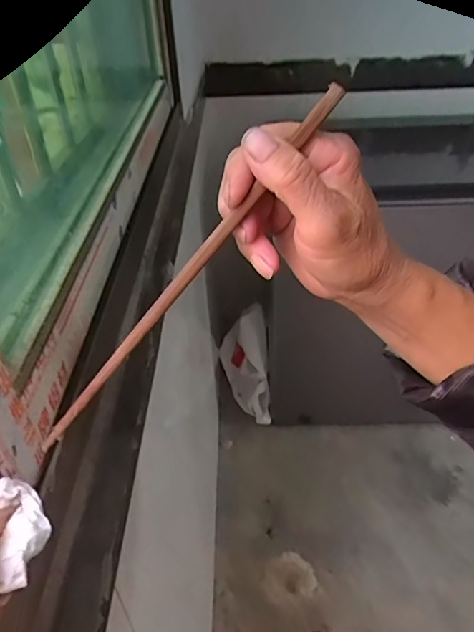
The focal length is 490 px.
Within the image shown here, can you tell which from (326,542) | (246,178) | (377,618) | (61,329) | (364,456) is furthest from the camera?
(364,456)

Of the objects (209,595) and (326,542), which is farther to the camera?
(326,542)

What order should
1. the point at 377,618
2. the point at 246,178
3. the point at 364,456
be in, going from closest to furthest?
the point at 246,178, the point at 377,618, the point at 364,456

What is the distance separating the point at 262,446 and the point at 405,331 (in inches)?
48.94

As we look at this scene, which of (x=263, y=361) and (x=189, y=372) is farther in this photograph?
(x=263, y=361)

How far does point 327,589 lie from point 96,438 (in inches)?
40.63

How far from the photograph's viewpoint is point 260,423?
152.3cm

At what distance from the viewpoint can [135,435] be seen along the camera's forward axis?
1.514 feet

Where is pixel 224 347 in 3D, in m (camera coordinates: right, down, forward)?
(-0.043, 0.108, 1.662)

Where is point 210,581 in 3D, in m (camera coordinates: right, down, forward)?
(-0.063, 0.636, 1.171)

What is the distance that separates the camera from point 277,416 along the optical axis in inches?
59.51

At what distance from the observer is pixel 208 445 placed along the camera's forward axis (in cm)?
137.2

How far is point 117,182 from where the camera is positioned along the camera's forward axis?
0.500 meters

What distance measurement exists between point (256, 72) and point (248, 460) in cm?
113.2

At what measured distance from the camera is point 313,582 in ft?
3.889

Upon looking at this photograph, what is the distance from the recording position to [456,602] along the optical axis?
1.107m

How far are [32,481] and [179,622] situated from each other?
976 mm

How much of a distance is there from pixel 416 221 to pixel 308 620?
94.5 centimetres

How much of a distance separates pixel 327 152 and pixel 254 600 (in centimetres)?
118.1

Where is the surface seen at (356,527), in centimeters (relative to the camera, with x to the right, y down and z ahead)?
(31.9, 56.6, 130.7)

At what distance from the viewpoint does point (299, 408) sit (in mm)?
1484

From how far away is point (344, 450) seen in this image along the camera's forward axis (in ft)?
4.692

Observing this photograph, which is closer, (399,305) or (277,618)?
(399,305)
